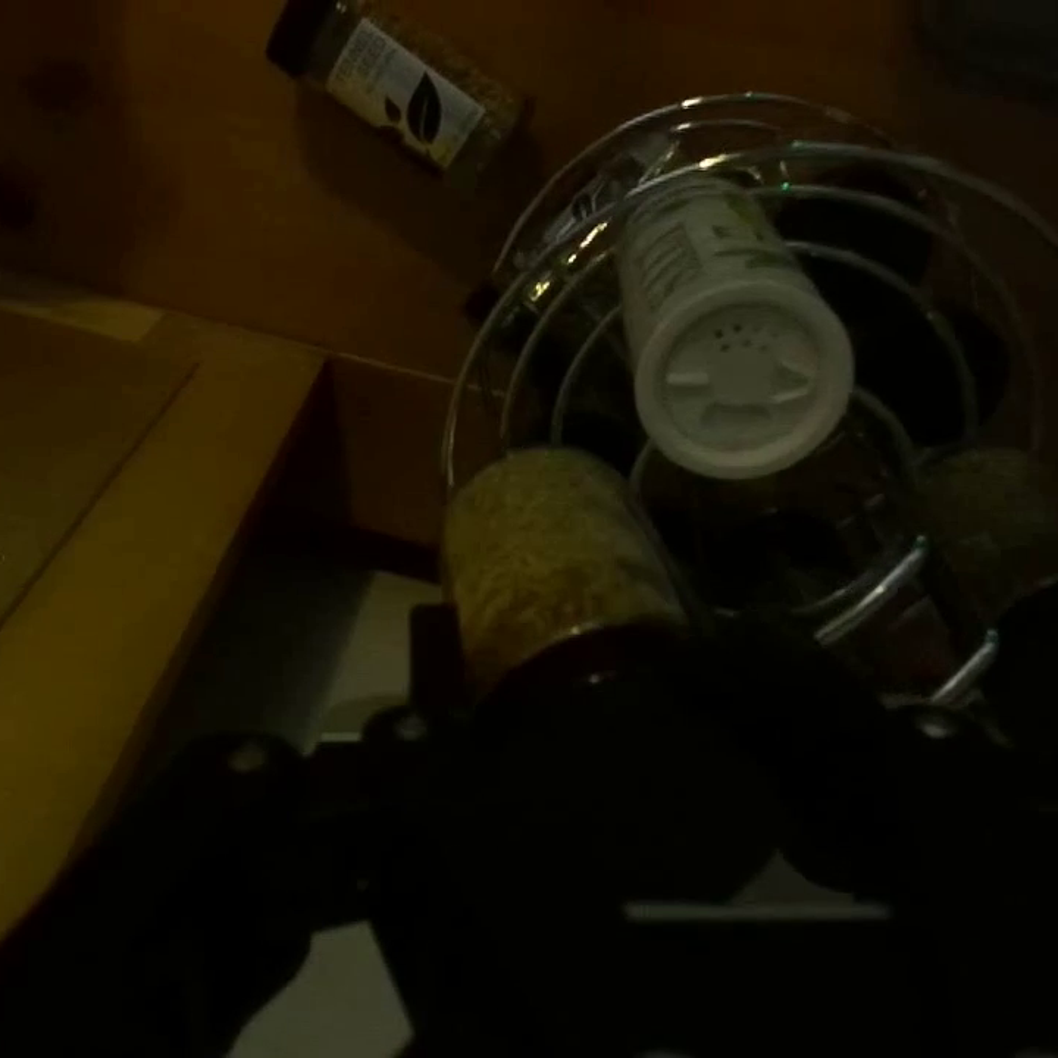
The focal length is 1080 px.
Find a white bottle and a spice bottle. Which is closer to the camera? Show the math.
White bottle: at (739, 347), depth ≈ 21.1 cm
Spice bottle: at (400, 78), depth ≈ 37.5 cm
Compare the depths: 21.1 < 37.5
Answer: white bottle
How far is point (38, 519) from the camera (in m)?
0.330
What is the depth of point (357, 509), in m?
0.511
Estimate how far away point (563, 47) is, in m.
0.403
